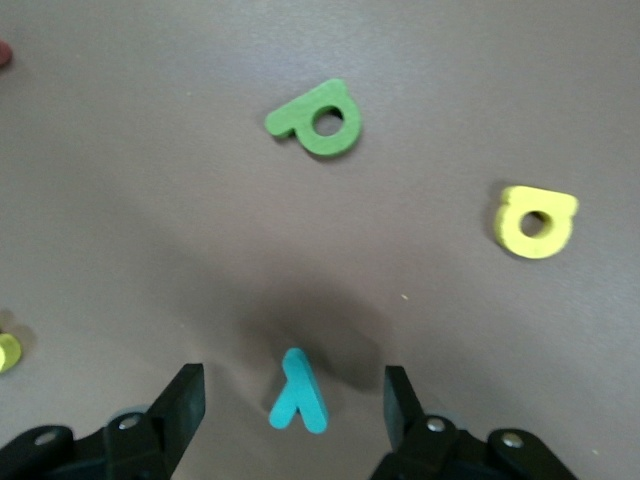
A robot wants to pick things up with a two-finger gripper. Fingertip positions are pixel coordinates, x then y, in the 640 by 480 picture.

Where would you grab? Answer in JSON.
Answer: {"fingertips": [[467, 209], [589, 236]]}

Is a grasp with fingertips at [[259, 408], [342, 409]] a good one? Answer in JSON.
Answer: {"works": true}

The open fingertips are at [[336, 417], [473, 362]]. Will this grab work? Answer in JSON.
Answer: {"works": false, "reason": "misses"}

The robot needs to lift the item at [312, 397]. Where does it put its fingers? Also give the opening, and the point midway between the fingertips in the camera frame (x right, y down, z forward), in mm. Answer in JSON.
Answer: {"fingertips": [[230, 419], [361, 371]], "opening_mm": 60, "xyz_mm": [-12, 65, 161]}

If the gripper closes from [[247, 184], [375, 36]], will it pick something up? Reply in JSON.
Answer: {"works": true}

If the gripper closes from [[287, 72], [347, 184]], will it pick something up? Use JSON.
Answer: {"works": true}

